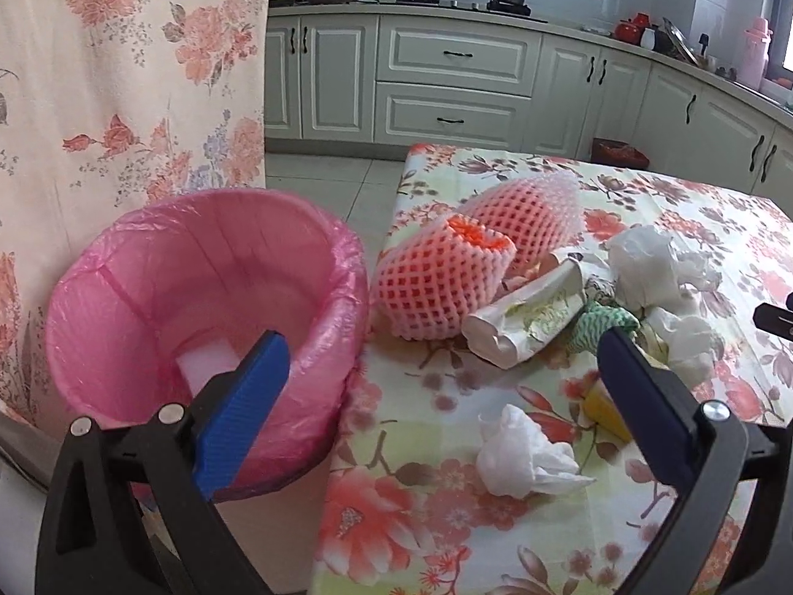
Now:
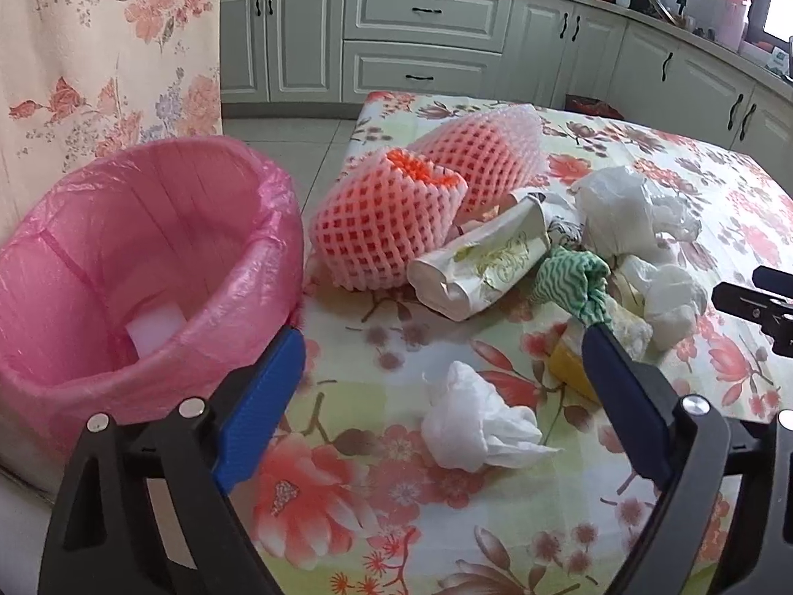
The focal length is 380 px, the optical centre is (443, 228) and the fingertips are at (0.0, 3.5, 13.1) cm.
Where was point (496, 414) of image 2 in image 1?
[542, 449]
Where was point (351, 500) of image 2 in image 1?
[411, 524]
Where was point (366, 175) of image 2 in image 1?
[429, 239]
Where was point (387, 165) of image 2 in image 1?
[449, 232]
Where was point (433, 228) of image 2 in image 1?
[486, 287]
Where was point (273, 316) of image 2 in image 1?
[346, 364]
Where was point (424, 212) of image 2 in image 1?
[479, 273]
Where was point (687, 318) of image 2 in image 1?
[706, 364]
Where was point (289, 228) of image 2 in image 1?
[361, 286]
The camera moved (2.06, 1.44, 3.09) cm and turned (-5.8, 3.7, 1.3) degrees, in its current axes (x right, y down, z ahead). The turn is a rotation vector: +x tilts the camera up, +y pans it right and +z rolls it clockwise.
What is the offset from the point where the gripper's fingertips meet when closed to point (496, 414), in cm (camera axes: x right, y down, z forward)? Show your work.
Match in image 1: (542, 449)
Lens distortion: too large to triangulate
Depth ≈ 16.2 cm
Right of the camera ≈ 2.5 cm
Down from the camera ≈ 8.8 cm
From the fingertips = (right, down, depth) − fingertips = (2.5, 8.8, 16.2) − (0.0, 3.5, 13.1) = (2.5, 5.3, 3.1) cm
Would closing now pinch that exact spot? no
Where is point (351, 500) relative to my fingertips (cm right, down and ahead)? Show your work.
Match in image 1: (411, 524)
Lens distortion: too large to triangulate
Depth ≈ 15.3 cm
Right of the camera ≈ -4.7 cm
Down from the camera ≈ 13.9 cm
From the fingertips = (right, down, depth) − fingertips = (-4.7, 13.9, 15.3) − (0.0, 3.5, 13.1) = (-4.7, 10.4, 2.2) cm
Would closing now pinch that exact spot? no
